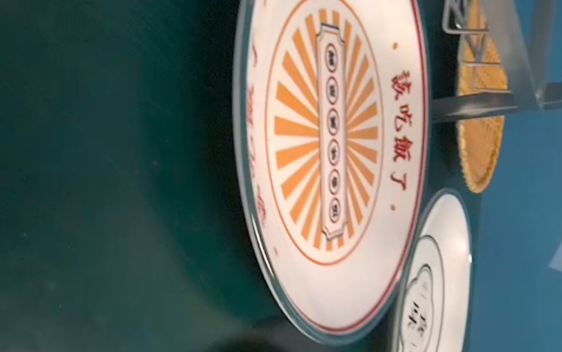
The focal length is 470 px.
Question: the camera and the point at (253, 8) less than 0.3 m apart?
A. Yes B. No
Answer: A.

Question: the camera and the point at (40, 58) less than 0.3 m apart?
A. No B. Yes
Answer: B.

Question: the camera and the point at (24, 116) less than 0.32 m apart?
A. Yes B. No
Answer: A.

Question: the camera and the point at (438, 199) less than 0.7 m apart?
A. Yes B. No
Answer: A.

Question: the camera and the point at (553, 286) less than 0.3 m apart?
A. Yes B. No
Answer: B.

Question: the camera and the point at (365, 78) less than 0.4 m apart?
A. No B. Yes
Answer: B.

